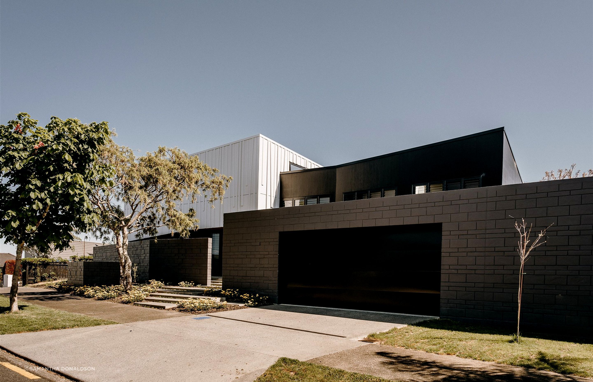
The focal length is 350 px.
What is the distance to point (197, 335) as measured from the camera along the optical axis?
830 centimetres

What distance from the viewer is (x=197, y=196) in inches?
841

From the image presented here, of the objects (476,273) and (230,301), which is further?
(230,301)

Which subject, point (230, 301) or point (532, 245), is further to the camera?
point (230, 301)

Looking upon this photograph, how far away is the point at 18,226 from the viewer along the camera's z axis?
10891 millimetres

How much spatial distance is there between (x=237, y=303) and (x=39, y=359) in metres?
7.73

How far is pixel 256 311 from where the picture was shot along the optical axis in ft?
39.3

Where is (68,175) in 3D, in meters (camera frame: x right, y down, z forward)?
(-6.75, -0.45, 10.47)

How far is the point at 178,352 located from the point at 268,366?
82.2 inches

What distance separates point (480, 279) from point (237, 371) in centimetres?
709

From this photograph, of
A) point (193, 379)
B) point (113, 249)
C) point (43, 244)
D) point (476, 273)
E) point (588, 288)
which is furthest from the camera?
point (113, 249)

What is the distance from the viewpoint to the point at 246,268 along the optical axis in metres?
14.9

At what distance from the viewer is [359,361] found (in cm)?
610

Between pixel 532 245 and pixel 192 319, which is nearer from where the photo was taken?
pixel 532 245

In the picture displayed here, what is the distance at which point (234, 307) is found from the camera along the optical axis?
42.3 feet

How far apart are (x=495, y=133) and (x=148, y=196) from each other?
15.2 m

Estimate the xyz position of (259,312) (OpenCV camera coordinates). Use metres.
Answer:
(-1.24, 4.08, 11.89)

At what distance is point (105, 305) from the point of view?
13.8 meters

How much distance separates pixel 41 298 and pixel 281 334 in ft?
43.4

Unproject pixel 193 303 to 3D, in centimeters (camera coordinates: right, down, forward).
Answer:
(-364, 396, 1247)

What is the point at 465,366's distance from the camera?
5723 mm

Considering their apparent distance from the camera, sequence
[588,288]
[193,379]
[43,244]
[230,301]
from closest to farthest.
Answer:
1. [193,379]
2. [588,288]
3. [43,244]
4. [230,301]

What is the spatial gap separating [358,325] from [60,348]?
6.93m
